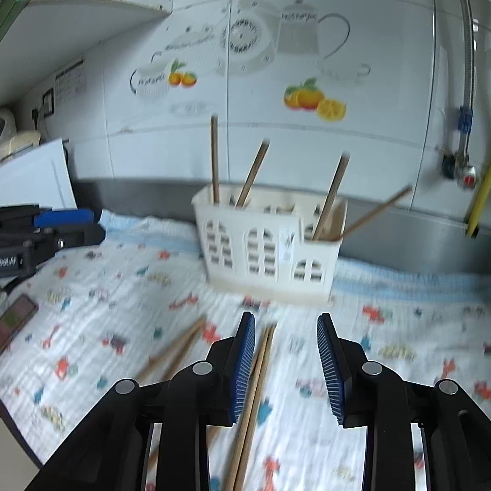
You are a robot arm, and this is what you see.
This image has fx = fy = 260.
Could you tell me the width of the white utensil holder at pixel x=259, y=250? 18.6 centimetres
